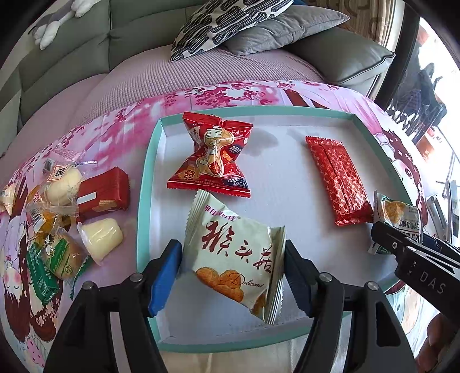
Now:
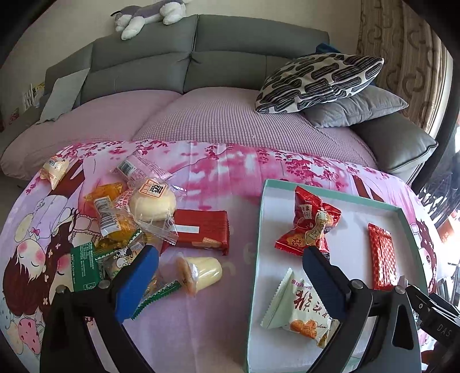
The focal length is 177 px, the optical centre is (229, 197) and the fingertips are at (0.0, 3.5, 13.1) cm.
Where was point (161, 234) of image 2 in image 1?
[66, 211]
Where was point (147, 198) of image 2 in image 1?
[52, 184]
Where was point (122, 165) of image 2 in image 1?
[46, 164]
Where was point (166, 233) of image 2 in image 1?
[71, 209]
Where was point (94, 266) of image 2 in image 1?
[38, 262]
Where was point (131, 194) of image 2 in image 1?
[42, 186]
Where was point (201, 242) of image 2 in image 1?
[99, 206]
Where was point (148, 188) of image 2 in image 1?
[54, 174]
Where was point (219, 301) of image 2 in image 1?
[125, 263]
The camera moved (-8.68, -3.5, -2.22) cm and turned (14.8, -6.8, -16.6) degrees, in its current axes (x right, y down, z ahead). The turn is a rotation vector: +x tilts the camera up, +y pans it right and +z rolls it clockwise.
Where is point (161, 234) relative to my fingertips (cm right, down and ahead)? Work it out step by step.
Match in image 1: (66, 211)
Lens distortion: too large to triangulate
Estimated depth ~ 16.3 cm
Right of the camera ~ -6.7 cm
Down from the camera ~ 3.6 cm
Offset = (right, down, depth) - fingertips = (-6.7, 3.6, 16.3) - (0.0, 3.5, 13.1) = (-6.7, 0.1, 3.2) cm
Between the fingers? no
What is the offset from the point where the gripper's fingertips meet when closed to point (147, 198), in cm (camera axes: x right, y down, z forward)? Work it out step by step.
Match in image 1: (52, 184)
Lens distortion: too large to triangulate
Estimated depth ~ 17.0 cm
Right of the camera ~ -8.4 cm
Down from the camera ~ 0.1 cm
Offset = (right, down, depth) - fingertips = (-8.4, 0.1, 17.0) - (0.0, 3.5, 13.1) = (-8.4, -3.4, 3.9) cm
Between the fingers? no
